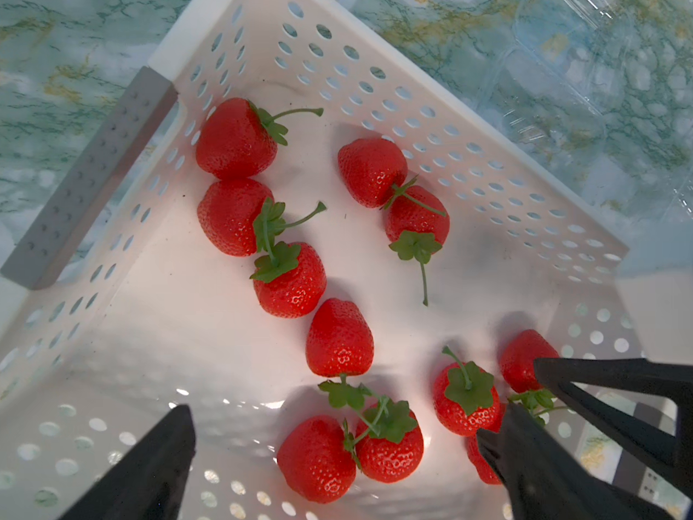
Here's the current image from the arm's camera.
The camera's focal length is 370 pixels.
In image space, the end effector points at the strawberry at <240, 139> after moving up.
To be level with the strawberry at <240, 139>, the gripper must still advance 125 mm.
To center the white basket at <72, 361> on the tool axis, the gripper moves 139 mm left and 61 mm down.
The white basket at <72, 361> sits 170 mm from the gripper's fingertips.
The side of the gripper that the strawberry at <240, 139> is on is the left.
